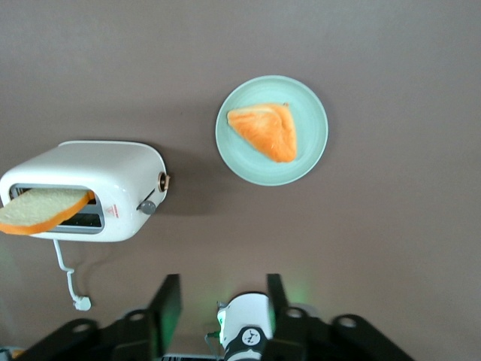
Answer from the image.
Of the pale green plate located at (246, 162) and the toaster located at (125, 176), the lower depth value goes to the toaster.
The width across the pale green plate located at (246, 162) works out to 20.2 cm.
The Euclidean distance from the pale green plate located at (246, 162) to the toaster located at (125, 176) measures 22.1 cm.
